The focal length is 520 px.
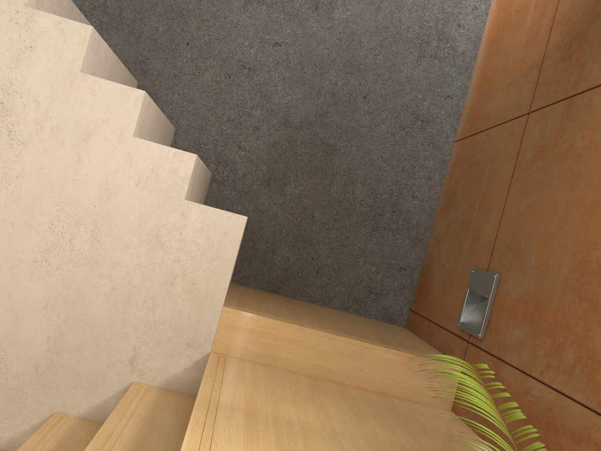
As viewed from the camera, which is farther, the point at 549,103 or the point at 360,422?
the point at 549,103

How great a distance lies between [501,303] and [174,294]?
1.24 m

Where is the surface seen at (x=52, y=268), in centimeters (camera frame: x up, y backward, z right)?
(-16, -196, -93)

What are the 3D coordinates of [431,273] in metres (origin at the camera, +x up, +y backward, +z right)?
(-0.25, -2.74, 0.69)

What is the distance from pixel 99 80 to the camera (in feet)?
6.46

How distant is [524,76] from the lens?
89.5 inches

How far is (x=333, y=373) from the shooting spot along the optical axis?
206cm

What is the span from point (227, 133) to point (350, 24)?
91cm

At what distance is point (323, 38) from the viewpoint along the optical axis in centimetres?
286

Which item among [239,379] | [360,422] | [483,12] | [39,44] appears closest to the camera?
[360,422]

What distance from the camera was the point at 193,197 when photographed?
7.42ft

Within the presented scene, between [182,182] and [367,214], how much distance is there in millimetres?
1214

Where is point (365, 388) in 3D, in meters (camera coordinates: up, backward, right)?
(-0.65, -2.08, 0.26)

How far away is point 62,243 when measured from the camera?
6.44ft

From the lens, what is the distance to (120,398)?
6.52ft

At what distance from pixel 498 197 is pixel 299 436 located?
135 centimetres

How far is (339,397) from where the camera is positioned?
73.7 inches

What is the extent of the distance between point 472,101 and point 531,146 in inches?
33.8

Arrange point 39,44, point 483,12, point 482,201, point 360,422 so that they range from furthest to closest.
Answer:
point 483,12
point 482,201
point 39,44
point 360,422

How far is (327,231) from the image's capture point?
2.86m

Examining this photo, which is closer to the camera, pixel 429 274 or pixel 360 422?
pixel 360 422

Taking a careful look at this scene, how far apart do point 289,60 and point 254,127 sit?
16.4 inches

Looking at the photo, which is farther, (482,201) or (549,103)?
(482,201)
